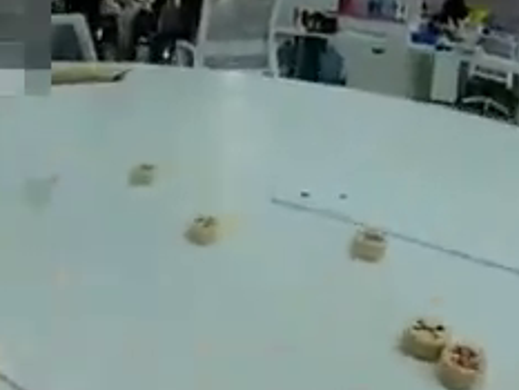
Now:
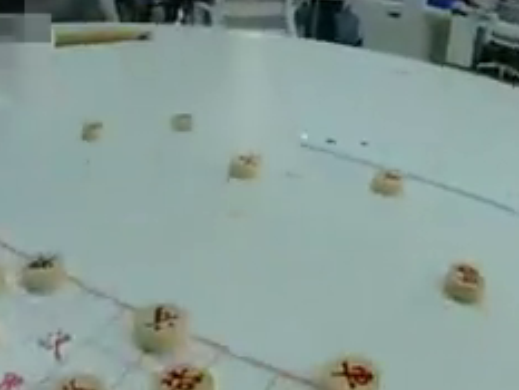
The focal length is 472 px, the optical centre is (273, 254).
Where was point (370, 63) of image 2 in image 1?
[353, 103]
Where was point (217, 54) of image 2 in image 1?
[191, 97]
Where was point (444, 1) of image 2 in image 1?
[427, 37]
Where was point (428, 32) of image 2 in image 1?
[412, 68]
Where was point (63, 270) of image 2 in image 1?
out of view
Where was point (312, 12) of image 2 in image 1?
[297, 50]
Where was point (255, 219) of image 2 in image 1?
[212, 299]
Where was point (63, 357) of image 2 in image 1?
out of view
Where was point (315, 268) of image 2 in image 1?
[279, 364]
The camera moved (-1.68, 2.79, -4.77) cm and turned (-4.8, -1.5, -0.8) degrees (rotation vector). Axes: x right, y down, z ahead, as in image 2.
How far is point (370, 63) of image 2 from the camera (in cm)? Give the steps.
In image 1: (353, 103)
Lens distortion: too large to triangulate
Depth: about 80.9 cm
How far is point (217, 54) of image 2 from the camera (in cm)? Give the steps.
In image 1: (191, 97)
Lens distortion: too large to triangulate
Depth: about 81.0 cm
